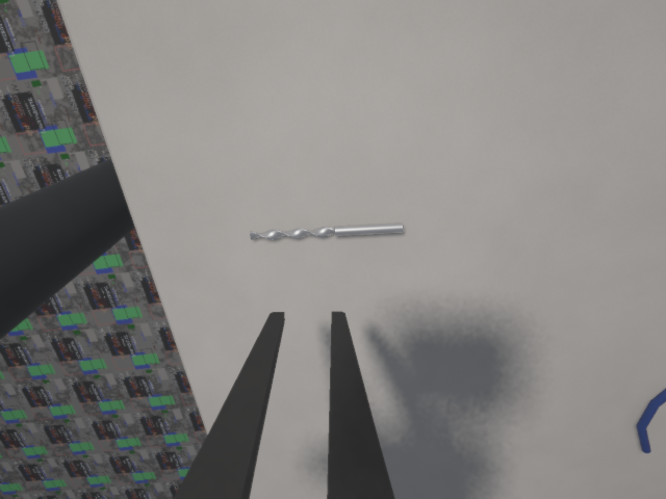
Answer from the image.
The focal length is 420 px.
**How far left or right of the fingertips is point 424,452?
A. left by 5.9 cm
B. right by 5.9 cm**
B

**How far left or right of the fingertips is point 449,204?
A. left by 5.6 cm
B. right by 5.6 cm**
B

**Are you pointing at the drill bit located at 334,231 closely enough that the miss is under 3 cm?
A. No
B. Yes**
B

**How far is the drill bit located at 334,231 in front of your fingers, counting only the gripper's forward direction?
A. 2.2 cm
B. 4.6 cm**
B

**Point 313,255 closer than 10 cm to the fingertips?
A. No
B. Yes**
B

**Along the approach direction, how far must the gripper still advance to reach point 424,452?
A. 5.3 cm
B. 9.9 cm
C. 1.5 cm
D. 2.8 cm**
A

